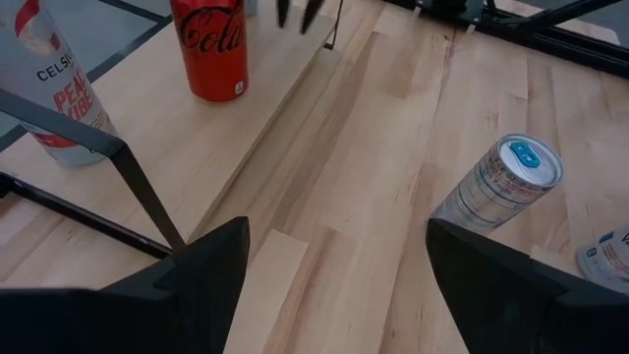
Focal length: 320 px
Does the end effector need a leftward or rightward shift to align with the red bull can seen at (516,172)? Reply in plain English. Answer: Should be right.
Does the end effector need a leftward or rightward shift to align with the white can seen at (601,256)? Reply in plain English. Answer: Should be right.
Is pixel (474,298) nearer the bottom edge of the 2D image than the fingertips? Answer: Yes.
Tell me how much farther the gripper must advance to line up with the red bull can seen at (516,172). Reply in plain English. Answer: The red bull can seen at (516,172) is 13.1 centimetres ahead.
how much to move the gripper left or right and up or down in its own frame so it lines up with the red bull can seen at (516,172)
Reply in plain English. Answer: To line the gripper up with the red bull can seen at (516,172) in its own frame, it should move 14.0 centimetres to the right and 2.1 centimetres down.
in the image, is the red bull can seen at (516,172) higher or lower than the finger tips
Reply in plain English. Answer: In the image, the red bull can seen at (516,172) appears higher than the finger tips.
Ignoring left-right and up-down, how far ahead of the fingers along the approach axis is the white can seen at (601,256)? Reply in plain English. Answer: I'd say 18.4 centimetres.
